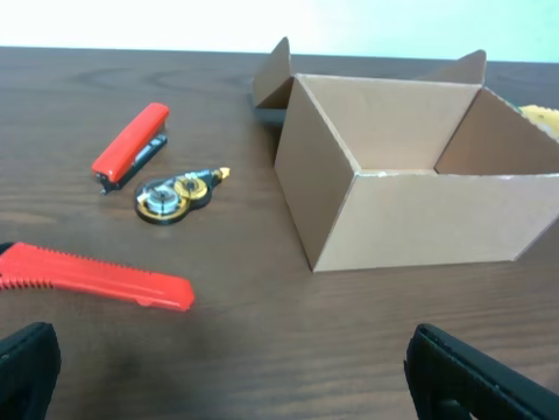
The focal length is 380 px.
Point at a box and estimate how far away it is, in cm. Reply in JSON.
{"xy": [427, 180], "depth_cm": 23.7}
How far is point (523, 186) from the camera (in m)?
0.25
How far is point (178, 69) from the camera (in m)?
0.53
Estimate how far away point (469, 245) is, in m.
0.29
